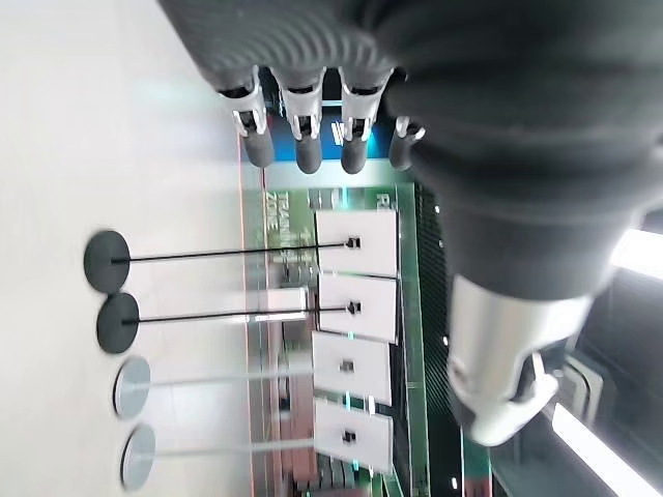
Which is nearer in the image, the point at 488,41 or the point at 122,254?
the point at 488,41

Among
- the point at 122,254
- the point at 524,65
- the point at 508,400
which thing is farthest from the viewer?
the point at 122,254

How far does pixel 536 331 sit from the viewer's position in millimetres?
61

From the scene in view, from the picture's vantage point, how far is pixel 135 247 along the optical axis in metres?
1.13

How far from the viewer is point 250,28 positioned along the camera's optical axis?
68mm

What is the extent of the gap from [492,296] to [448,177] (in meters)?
0.02

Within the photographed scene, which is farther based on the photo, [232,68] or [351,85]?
[351,85]

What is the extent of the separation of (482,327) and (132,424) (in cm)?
126.7

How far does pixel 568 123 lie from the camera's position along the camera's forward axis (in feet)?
0.15

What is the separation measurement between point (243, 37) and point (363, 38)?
0.03 metres

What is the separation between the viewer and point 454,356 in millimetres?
74

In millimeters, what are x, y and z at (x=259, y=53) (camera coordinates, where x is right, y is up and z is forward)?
(-18, 49, 74)

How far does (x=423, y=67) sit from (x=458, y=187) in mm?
22

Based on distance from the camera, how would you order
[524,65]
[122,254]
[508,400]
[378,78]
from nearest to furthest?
[524,65] → [508,400] → [378,78] → [122,254]

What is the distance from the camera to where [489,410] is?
7.4cm

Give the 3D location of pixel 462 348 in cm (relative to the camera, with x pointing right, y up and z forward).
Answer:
(2.7, -1.8, 7.1)

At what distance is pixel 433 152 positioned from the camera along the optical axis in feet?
0.21

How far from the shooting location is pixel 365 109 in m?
0.14

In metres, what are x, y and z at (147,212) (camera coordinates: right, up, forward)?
(-0.722, 0.205, 1.229)

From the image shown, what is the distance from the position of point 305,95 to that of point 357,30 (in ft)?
0.24

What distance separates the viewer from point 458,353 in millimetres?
72

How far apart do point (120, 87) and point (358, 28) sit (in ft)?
4.51
